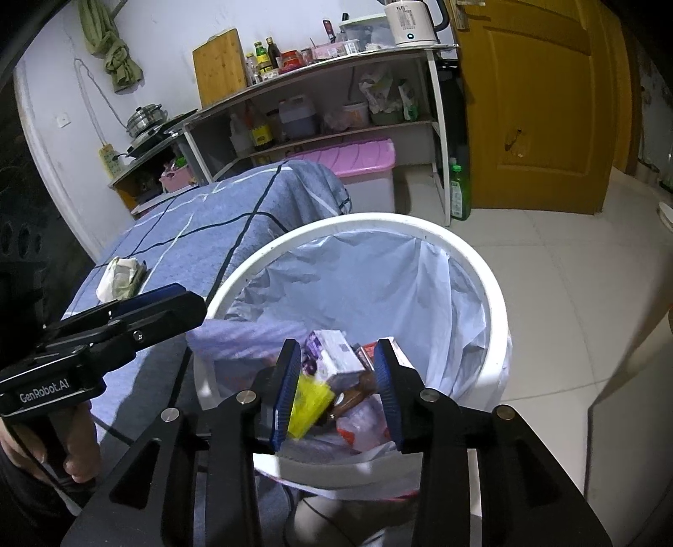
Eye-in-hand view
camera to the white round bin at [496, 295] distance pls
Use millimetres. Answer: Roughly 145 millimetres.
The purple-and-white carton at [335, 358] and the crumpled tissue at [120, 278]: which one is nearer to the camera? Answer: The purple-and-white carton sits closer.
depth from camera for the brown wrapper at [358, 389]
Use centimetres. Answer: Roughly 20.4 centimetres.
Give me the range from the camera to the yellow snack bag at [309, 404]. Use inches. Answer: Looks like 7.3 inches.
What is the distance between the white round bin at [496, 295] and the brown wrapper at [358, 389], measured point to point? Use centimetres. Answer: Roughly 13.3 centimetres.
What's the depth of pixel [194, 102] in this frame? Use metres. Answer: Approximately 1.045 metres.
